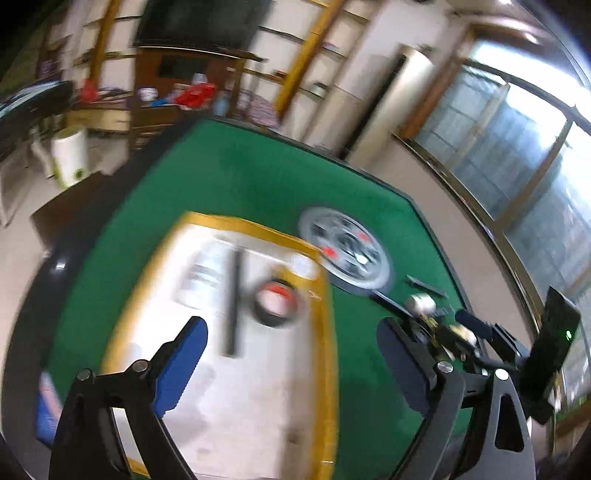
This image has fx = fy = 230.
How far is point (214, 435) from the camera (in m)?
0.147
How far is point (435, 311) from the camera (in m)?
0.390
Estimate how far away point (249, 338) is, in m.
0.229
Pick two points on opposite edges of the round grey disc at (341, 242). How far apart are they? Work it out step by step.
Physical size ≈ 21.1 cm
Edge pixels: (311, 207), (381, 288)
Size in the image = √((381 − 311)² + (288 − 207)²) = 107 px
